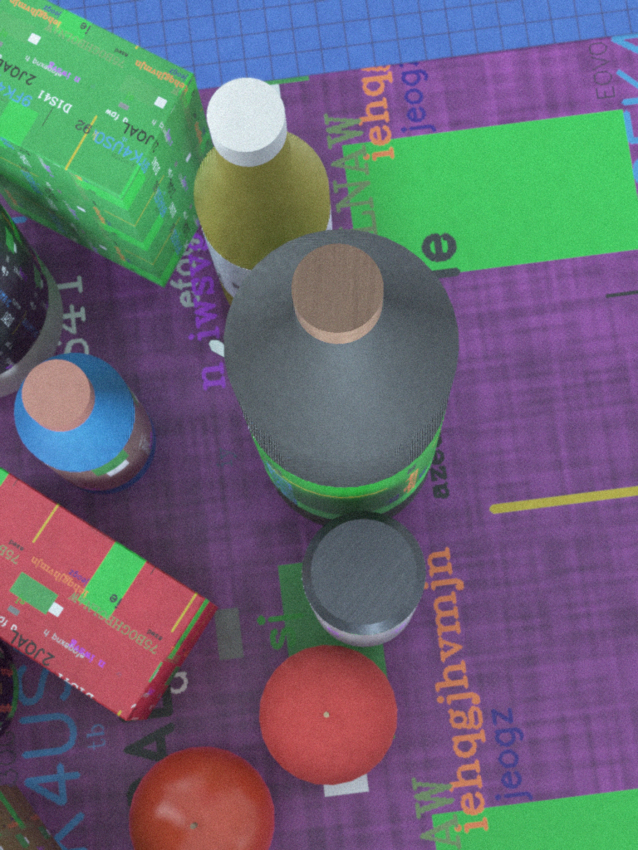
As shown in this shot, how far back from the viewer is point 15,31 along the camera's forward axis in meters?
0.713

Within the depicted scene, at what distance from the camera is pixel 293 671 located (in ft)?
2.489

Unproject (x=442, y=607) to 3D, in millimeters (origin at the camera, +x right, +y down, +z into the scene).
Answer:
(62, 92, 813)

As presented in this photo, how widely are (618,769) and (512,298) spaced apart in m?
0.246

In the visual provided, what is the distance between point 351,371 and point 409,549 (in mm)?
152

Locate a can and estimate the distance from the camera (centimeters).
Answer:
(364, 577), 68.3 centimeters

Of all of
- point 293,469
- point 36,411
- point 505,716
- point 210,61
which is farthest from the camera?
point 210,61

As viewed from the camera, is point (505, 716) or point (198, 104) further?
point (505, 716)

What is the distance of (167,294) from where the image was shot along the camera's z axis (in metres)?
0.846

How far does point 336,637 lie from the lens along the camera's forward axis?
0.784 meters

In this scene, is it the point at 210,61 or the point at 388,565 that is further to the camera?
the point at 210,61

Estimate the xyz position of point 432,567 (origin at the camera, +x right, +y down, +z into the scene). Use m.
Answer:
(0.058, 0.072, 0.817)

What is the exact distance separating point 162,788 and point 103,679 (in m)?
0.058

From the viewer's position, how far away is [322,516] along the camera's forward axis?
78.2cm

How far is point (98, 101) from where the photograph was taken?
2.316 feet

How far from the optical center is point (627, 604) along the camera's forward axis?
2.660 feet

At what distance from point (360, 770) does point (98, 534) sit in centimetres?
16.6

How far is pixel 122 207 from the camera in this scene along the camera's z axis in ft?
2.342
